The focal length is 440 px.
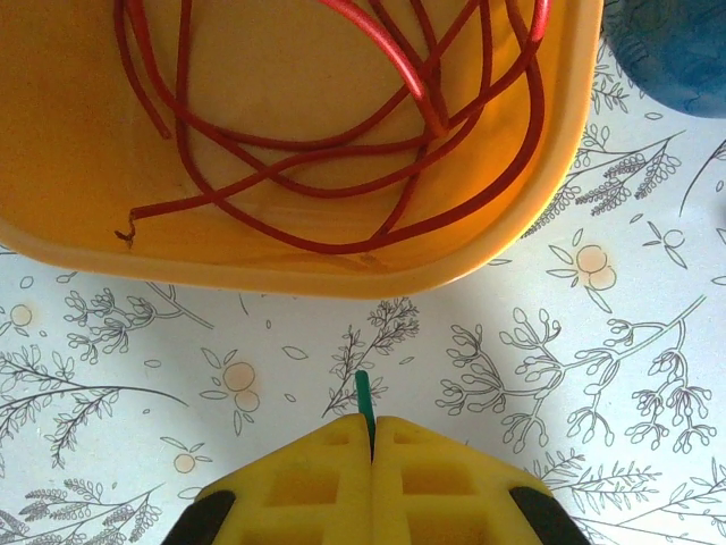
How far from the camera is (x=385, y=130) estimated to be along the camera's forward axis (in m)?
0.159

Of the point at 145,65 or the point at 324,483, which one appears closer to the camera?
the point at 324,483

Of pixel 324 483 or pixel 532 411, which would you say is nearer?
pixel 324 483

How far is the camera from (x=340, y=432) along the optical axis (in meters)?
0.083

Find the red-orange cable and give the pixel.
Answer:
(328, 142)

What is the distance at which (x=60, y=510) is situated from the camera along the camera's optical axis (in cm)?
18.0

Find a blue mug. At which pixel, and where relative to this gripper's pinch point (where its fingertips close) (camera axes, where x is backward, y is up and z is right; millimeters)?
(681, 58), offset (-31, 96, 88)

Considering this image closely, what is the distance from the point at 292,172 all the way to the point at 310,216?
0.058 ft

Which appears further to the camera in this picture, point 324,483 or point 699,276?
point 699,276

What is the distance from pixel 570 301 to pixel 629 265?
0.080 feet

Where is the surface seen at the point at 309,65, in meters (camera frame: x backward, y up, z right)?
(-0.160, 0.075, -0.021)

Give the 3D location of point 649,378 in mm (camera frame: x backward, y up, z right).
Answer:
(-159, -39, 103)

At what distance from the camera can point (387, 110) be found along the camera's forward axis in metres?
0.156

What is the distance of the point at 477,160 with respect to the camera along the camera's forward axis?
0.496 feet

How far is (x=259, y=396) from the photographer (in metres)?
0.171

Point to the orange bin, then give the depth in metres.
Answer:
(283, 267), 0.111 metres

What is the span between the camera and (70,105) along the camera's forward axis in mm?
147

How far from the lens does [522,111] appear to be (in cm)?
11.3

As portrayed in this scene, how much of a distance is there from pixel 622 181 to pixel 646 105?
0.028m

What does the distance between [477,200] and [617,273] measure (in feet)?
0.277
